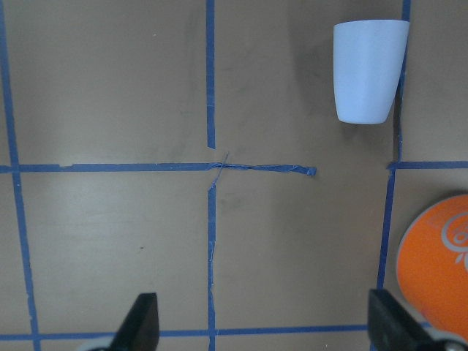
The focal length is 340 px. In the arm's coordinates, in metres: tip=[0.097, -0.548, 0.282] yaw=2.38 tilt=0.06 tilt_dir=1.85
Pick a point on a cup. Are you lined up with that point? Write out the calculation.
Cup: at (369, 47)
Where the gripper would land: (234, 192)
Error right in the picture ≈ 0.140 m
Error up in the picture ≈ 0.159 m
Picture right, in the arm's axes = (cos(yaw), sin(yaw)) = (cos(2.38), sin(2.38)) = (-0.724, 0.690)
Picture up, in the arm's axes = (-sin(yaw), cos(yaw)) = (-0.690, -0.724)
Move = error right × picture right + error up × picture up = 0.140 × (-0.724, 0.690) + 0.159 × (-0.690, -0.724) = (-0.211, -0.019) m
New position = tip + move = (0.097, -0.548) + (-0.211, -0.019) = (-0.114, -0.567) m
Length of the move = √((-0.211)² + (-0.019)²) = 0.212 m
Lined up (within 0.02 m)? 0.212 ≥ 0.02, so no
